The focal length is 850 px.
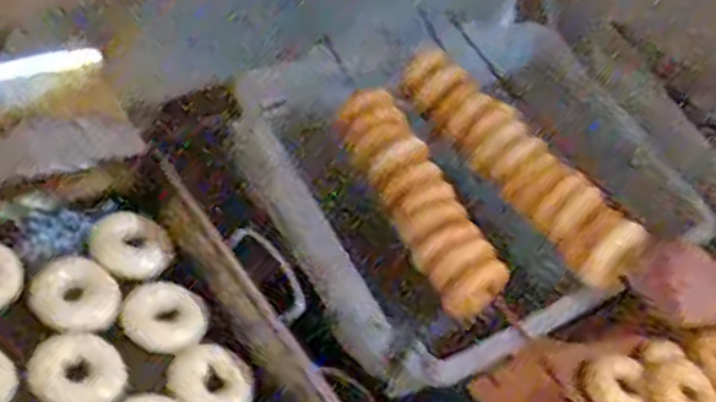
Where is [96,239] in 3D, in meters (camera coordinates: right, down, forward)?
(-0.316, 0.047, 1.023)

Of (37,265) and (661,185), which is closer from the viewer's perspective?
(37,265)

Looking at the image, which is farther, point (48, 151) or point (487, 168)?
point (487, 168)

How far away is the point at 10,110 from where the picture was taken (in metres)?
0.976

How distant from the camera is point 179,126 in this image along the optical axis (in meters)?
1.038

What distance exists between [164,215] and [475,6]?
0.450 metres

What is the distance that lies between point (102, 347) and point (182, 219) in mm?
187

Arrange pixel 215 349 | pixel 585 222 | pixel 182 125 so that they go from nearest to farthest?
pixel 215 349
pixel 182 125
pixel 585 222

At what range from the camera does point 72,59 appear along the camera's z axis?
3.363 feet

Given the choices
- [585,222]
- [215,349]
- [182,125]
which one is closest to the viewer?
[215,349]

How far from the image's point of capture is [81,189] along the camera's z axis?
101.6 centimetres

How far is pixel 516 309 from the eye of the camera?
1.141 metres

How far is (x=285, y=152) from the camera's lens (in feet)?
3.611

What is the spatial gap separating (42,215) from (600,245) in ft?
2.418

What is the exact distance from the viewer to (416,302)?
1.142 meters

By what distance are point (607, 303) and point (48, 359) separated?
0.720 metres

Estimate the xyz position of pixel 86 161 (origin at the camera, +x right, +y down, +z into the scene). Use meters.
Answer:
(-0.324, -0.047, 1.011)

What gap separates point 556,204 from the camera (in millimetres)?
1178

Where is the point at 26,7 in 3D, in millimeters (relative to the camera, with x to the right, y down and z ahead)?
(-380, -221, 973)

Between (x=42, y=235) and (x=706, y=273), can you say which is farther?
(x=706, y=273)

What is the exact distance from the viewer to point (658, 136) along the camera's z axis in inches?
39.92

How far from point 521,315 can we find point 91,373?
562 millimetres

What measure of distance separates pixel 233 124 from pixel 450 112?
0.979 feet
